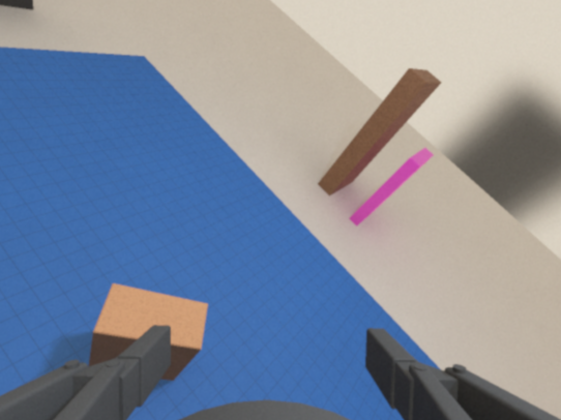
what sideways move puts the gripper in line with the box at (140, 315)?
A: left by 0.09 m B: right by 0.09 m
A
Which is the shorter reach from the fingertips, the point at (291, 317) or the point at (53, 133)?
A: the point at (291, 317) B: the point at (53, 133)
A
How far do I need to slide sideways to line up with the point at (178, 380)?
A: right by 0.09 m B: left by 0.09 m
B
